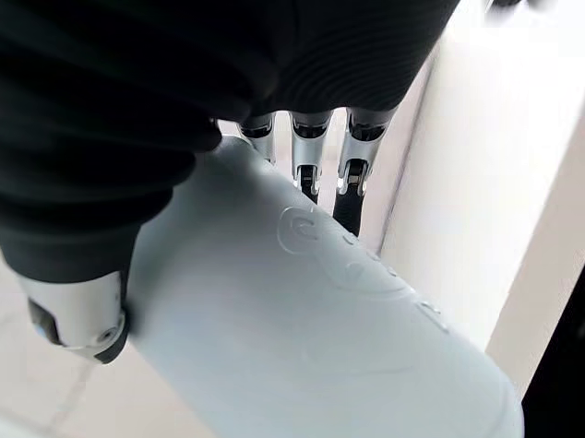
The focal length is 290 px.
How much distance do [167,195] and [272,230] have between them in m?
0.038

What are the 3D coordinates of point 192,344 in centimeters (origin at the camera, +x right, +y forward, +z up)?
(-3.0, 8.3, -3.7)

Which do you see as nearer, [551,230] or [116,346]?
[116,346]

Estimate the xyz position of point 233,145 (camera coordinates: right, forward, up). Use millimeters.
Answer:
(-21, 104, 26)

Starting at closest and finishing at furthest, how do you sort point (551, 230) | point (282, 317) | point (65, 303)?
1. point (65, 303)
2. point (282, 317)
3. point (551, 230)

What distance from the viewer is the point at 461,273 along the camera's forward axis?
0.332 metres

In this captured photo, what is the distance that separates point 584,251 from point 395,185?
55.9 centimetres

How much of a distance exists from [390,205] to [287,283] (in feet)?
2.436

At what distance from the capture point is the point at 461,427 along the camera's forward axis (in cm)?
8.4

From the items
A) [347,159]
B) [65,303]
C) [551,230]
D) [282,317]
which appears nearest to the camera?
[65,303]

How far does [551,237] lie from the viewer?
227mm

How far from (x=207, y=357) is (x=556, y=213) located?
26.6cm

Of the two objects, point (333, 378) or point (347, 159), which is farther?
point (347, 159)

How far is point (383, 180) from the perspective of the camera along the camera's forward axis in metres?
0.771

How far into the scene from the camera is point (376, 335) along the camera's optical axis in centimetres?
8.8

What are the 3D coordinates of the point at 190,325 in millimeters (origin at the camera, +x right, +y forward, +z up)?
(-30, 83, -31)

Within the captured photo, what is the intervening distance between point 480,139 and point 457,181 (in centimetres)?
6.4

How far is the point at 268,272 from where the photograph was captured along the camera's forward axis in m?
0.087

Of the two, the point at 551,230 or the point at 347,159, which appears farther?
the point at 551,230

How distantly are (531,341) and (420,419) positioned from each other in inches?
9.06

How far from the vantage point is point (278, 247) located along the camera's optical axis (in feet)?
0.299

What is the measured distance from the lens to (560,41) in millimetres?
265

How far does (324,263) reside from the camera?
9.4 centimetres
